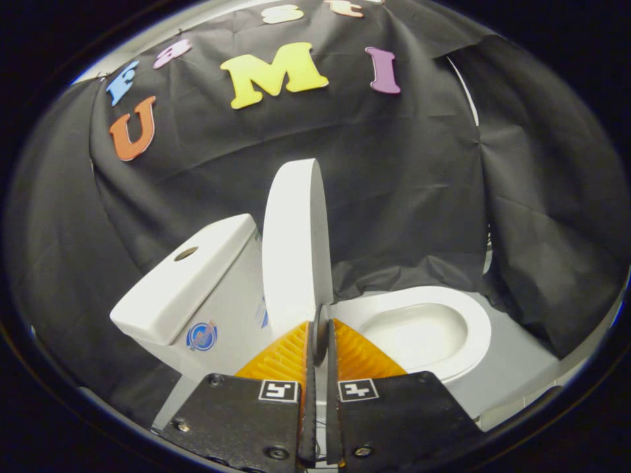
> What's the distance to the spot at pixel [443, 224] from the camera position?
951 mm
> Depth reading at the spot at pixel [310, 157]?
833 mm
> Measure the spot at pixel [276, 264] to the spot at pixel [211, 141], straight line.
869 mm
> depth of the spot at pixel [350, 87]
665 mm
